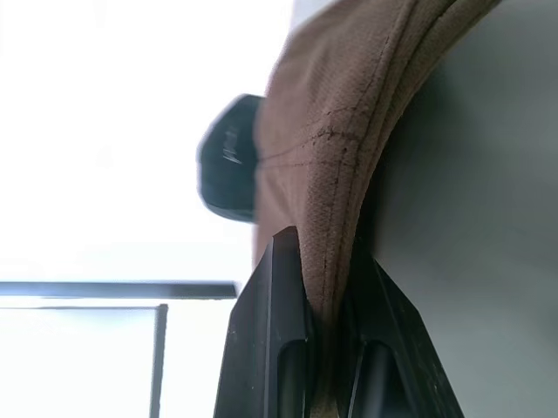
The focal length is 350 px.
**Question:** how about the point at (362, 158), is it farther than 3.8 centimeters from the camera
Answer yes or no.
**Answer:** Yes.

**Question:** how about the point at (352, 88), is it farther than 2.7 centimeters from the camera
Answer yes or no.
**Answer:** Yes.

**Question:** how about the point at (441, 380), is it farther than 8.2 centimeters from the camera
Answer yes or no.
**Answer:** No.

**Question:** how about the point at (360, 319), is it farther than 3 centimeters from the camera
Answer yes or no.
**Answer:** Yes.

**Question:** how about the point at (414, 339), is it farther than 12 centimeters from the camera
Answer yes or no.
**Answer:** No.

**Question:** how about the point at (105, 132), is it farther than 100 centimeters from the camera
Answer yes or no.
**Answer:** No.

